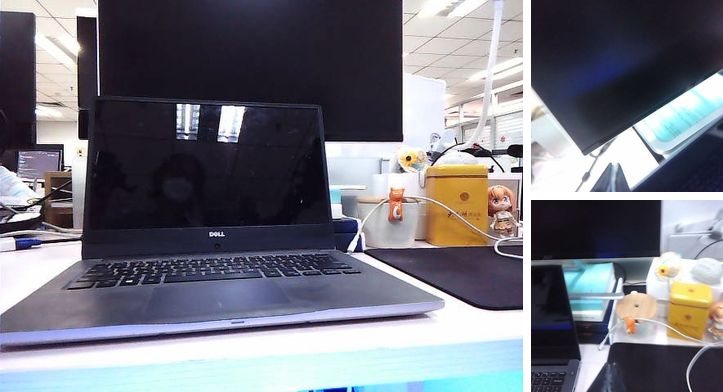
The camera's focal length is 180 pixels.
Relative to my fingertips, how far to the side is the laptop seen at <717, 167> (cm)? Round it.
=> 20 cm to the right
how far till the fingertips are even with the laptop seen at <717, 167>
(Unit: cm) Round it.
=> ~21 cm
